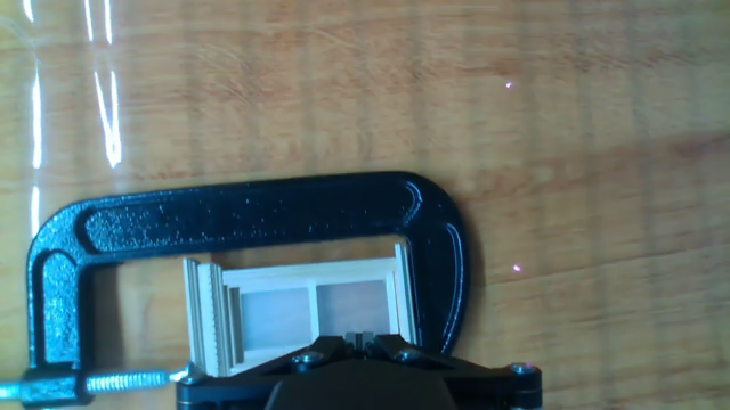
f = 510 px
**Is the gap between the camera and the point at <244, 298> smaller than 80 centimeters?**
Yes

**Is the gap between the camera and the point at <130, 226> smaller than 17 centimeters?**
No

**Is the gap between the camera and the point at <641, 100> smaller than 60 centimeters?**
Yes

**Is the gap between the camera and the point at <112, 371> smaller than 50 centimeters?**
Yes

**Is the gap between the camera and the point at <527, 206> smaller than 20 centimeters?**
No

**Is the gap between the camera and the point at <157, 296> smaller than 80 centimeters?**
Yes

